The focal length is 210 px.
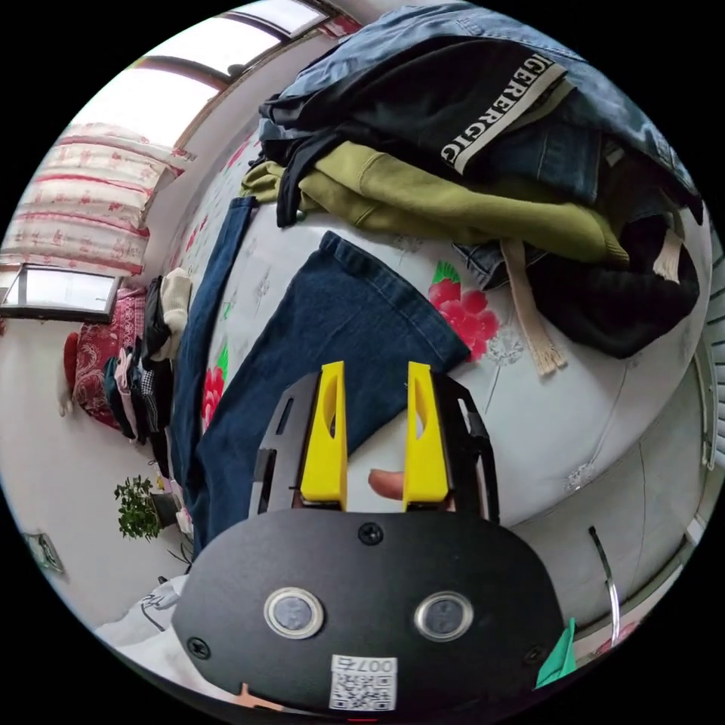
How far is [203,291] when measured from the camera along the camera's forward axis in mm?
393

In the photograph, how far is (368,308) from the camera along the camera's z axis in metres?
0.19

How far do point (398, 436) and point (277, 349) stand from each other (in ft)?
0.57

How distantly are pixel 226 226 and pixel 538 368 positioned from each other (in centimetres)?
60.5

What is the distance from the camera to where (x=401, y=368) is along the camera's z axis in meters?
0.17

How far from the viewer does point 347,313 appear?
0.663 ft

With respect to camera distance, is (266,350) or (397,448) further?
(266,350)

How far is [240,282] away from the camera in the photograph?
12.97 inches

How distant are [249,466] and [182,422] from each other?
351 millimetres

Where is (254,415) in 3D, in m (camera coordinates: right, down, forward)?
(-0.152, 0.064, 0.271)

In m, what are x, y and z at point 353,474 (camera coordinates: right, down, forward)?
(-0.011, 0.102, 0.193)

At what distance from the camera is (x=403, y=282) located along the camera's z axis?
6.79 inches

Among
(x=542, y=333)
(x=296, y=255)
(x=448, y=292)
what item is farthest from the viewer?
(x=296, y=255)

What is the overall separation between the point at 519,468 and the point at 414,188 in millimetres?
213

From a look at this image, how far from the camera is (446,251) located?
162 mm

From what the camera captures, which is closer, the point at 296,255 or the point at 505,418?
the point at 505,418

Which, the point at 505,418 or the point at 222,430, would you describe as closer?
the point at 505,418

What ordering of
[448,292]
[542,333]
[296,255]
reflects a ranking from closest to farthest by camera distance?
1. [542,333]
2. [448,292]
3. [296,255]

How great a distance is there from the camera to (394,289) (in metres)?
0.18

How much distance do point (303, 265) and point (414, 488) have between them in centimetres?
25.2

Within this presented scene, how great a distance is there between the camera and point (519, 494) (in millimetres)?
121

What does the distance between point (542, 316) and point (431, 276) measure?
0.10 m

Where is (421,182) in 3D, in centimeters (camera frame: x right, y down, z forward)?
(4.0, -12.9, 10.9)
